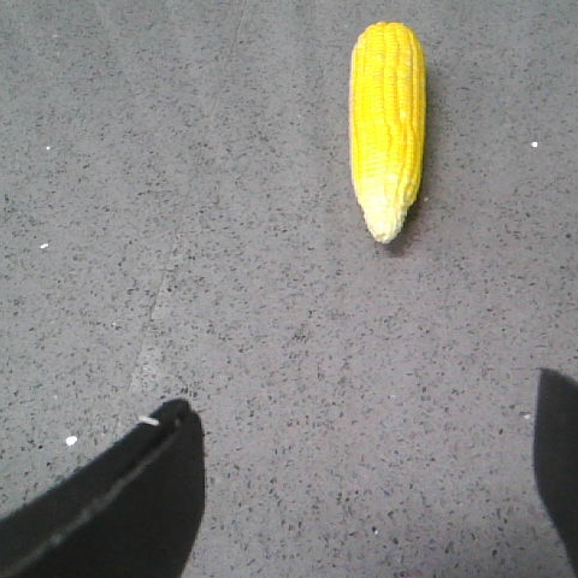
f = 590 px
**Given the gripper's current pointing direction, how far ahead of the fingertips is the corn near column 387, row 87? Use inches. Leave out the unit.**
11.4

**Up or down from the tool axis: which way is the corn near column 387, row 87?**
up

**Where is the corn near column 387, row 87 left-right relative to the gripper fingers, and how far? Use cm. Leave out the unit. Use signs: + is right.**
1.1

